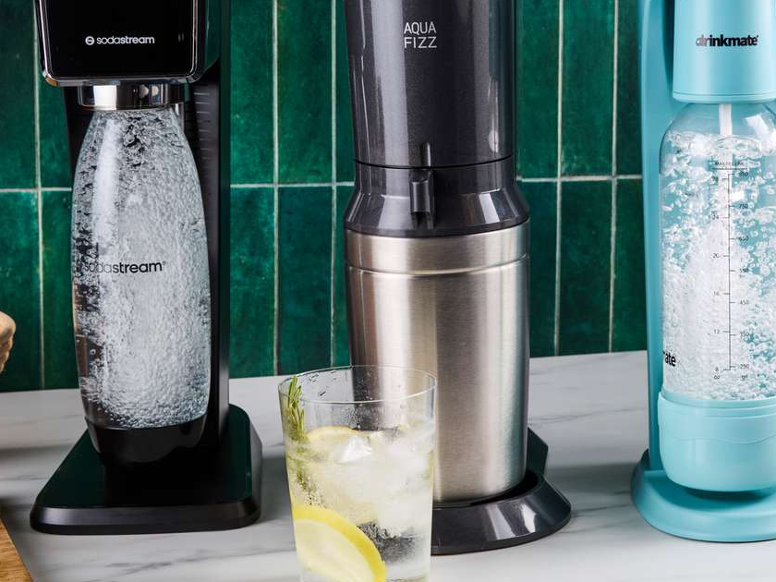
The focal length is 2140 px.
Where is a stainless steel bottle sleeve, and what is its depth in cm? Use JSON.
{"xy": [453, 344], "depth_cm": 121.7}
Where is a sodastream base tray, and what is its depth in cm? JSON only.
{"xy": [156, 491], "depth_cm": 126.4}
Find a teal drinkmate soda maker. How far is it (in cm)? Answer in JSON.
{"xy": [722, 190], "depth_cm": 124.3}
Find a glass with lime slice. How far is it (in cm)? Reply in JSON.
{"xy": [361, 482], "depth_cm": 115.8}
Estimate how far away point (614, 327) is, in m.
1.63
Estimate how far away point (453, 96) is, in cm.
120.9
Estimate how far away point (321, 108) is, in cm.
154.3
